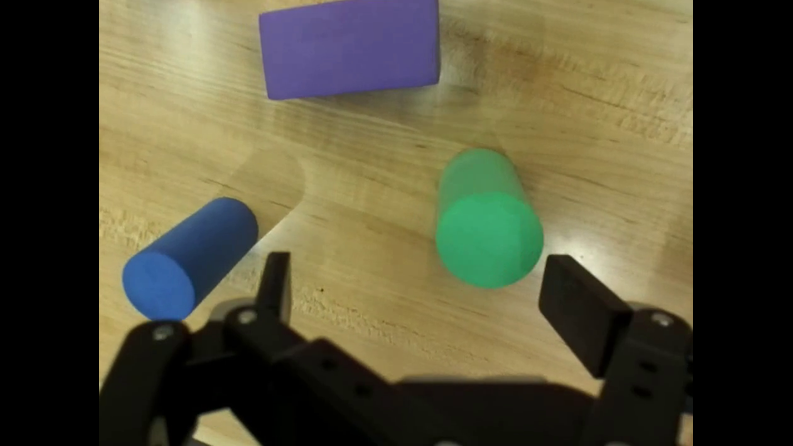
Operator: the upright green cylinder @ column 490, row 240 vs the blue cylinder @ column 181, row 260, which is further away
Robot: blue cylinder
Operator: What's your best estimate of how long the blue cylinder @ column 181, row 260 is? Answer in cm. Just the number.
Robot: 8.5
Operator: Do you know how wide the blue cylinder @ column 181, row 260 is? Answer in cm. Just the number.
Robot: 3.6
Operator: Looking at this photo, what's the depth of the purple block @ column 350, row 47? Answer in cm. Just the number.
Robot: 19.3
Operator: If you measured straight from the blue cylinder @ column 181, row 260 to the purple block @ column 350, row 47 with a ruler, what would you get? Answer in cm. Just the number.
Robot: 12.2
